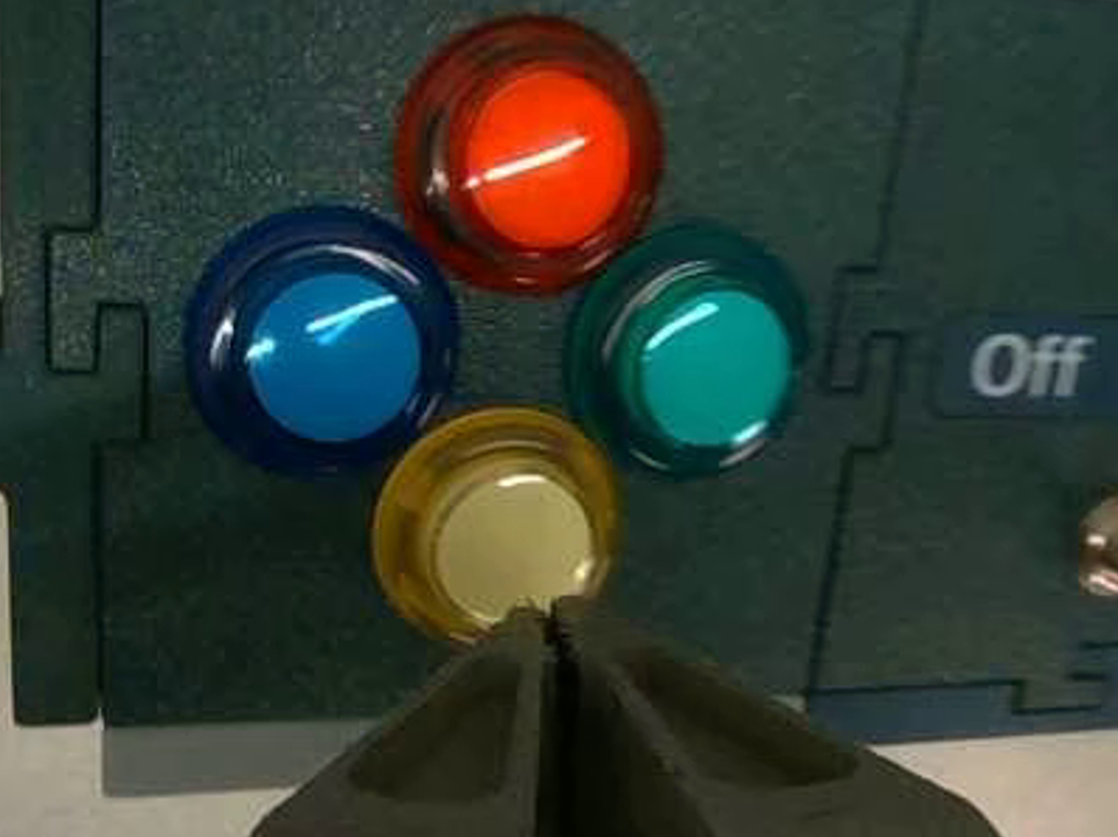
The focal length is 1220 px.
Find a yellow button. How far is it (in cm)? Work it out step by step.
Location: (490, 526)
Opposite edges: (372, 561), (615, 472)
Size in pixels = √((615 - 372)² + (561 - 472)²) = 259 px
Real size ≈ 3.3 cm
Distance from the camera = focal length × real size / size in pixels = 1220 × 3.3 / 259 = 15.5 cm
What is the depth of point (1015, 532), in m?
0.180
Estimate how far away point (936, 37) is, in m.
0.156
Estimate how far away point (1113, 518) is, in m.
0.182
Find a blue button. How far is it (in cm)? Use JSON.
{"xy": [324, 341], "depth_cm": 13.9}
